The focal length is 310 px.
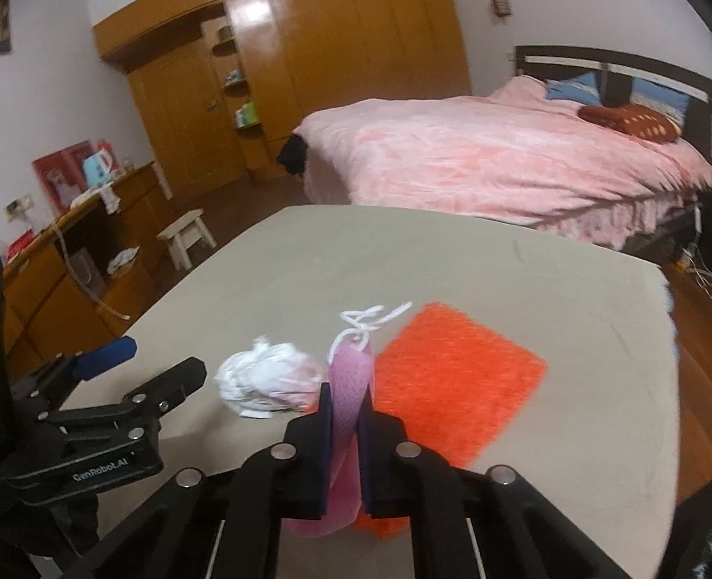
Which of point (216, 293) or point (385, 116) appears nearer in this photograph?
point (216, 293)

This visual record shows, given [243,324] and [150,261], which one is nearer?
[243,324]

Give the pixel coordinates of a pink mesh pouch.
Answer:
(351, 372)

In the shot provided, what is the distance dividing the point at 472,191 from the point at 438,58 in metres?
3.174

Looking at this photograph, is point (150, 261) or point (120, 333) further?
point (150, 261)

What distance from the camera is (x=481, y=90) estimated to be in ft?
8.795

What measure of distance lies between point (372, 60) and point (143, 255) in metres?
2.690

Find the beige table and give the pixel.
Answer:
(444, 251)

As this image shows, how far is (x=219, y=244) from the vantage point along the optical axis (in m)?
1.869

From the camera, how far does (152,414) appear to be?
10.8 centimetres

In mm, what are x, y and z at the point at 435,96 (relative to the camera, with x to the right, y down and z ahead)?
(877, -2116, 2819)

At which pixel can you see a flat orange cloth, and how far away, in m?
[454, 377], 0.158 m

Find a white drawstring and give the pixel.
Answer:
[363,323]

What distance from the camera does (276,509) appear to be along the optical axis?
5.6 cm

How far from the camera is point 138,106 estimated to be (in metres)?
2.392

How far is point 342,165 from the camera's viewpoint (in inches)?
27.12

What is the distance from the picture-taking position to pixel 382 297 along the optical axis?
0.899 feet

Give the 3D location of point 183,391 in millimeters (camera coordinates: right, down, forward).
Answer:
(-88, 51, 134)

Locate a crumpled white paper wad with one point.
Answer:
(268, 377)

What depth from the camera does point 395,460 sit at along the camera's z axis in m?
0.072

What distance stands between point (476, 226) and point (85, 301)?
1347 mm

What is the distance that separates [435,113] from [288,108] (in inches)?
77.83
